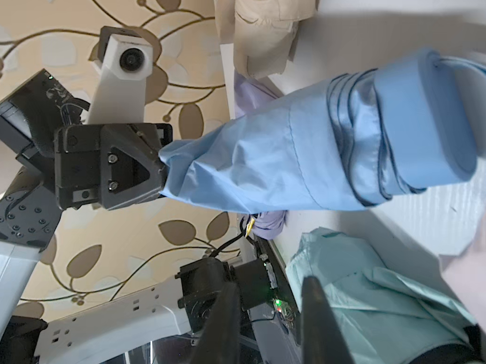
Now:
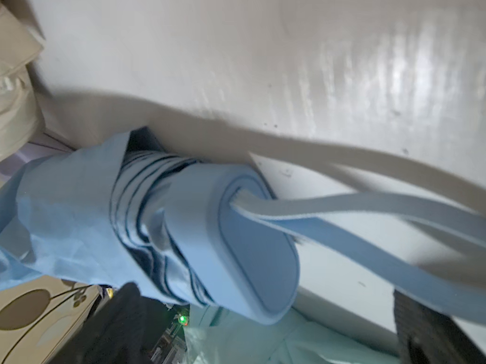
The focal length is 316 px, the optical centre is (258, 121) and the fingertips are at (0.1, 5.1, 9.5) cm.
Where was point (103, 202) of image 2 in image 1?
[322, 88]
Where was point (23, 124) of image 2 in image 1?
[277, 58]
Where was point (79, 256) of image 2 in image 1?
[277, 148]
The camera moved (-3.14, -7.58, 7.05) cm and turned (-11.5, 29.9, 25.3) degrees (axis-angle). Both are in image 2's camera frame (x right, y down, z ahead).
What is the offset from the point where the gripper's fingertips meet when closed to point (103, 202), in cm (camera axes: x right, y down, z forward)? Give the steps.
In image 1: (322, 88)
Lens distortion: small
Without the rotation = (322, 88) rotated by (11.5, -29.9, -25.3) degrees = (118, 31)
Parallax in y = 31 − 202 = -171 px
Pixels from centre = 31 − 121 = -90 px
Depth = (focal length × move down − pixels from centre × move ahead) / parallax = (316 × (-7.58) − (-90) × 7.05) / (-171) = (-2395.28 − (-634.5)) / (-171) = -1760.78 / (-171) = 10.3 cm
Right of the camera ≈ -5.1 cm
Down from the camera ≈ 2.5 cm
From the fingertips = (right, down, depth) − fingertips = (-5.1, 2.5, 10.3) − (0.1, 5.1, 9.5) = (-5.2, -2.6, 0.8) cm
Is that point where the fingertips would close? no
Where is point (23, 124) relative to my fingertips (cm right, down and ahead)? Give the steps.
In image 1: (277, 58)
Lens distortion: small
Without the rotation = (277, 58) rotated by (11.5, -29.9, -25.3) degrees = (47, 14)
Parallax in y = 14 − 124 = -110 px
Pixels from centre = 14 − 121 = -107 px
Depth = (focal length × move down − pixels from centre × move ahead) / parallax = (316 × (-7.58) − (-107) × 7.05) / (-110) = (-2395.28 − (-754.35)) / (-110) = -1640.93 / (-110) = 14.9 cm
Right of the camera = (x − centre x) × depth / focal length = (23 − 258) × 14.9 / 316 = -11.1 cm
Down from the camera = (y − centre y) × depth / focal length = (124 − 121) × 14.9 / 316 = 0.1 cm
From the fingertips = (right, down, depth) − fingertips = (-11.1, 0.1, 14.9) − (0.1, 5.1, 9.5) = (-11.2, -5.0, 5.4) cm
Is that point where the fingertips would close? no
